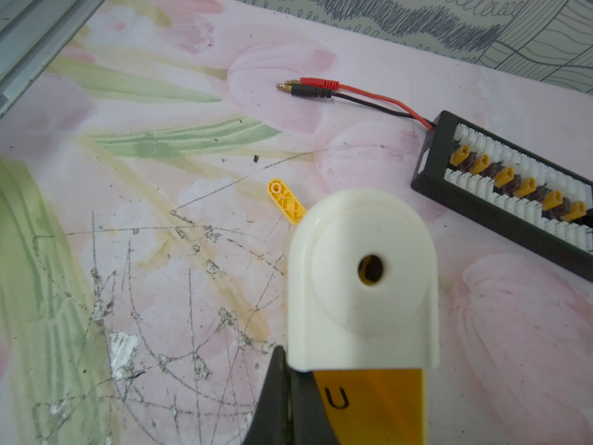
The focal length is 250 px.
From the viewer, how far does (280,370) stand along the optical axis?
80 millimetres

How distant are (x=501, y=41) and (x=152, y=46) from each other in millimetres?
362

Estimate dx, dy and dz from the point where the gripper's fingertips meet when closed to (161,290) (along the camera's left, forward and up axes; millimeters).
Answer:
(73, 42, 13)

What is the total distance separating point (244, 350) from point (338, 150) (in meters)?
0.15

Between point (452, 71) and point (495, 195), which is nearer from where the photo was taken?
point (495, 195)

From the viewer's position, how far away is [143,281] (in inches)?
5.45

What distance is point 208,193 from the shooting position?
6.48 inches

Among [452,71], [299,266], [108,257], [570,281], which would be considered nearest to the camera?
[299,266]

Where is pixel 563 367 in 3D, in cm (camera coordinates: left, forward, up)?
(-16.1, 16.0, -8.2)

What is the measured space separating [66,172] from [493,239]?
29.5 cm

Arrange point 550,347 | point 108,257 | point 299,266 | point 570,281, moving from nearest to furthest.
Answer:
1. point 299,266
2. point 108,257
3. point 550,347
4. point 570,281

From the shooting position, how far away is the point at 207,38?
0.725 ft

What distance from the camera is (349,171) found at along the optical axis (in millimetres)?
190

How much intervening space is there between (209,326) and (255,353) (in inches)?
1.14

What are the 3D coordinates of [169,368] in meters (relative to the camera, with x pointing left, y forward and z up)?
(0.066, 0.126, -0.070)

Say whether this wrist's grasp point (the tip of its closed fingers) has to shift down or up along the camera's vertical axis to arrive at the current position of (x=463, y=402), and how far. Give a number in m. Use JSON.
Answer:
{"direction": "down", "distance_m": 0.044}

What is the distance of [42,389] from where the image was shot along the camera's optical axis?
0.374 feet

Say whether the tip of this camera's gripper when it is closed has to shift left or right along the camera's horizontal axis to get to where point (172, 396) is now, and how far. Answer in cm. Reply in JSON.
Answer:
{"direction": "left", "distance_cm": 5.8}

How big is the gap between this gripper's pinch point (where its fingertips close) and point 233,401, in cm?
5.4

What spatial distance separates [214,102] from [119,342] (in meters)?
0.16

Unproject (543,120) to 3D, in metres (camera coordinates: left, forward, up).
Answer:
(-0.234, 0.246, 0.090)

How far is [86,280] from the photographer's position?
0.438 feet

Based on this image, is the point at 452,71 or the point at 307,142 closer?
the point at 307,142

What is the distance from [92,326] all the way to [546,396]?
0.840 feet

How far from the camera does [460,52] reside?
29.8 centimetres

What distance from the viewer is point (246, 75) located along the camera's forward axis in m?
0.21
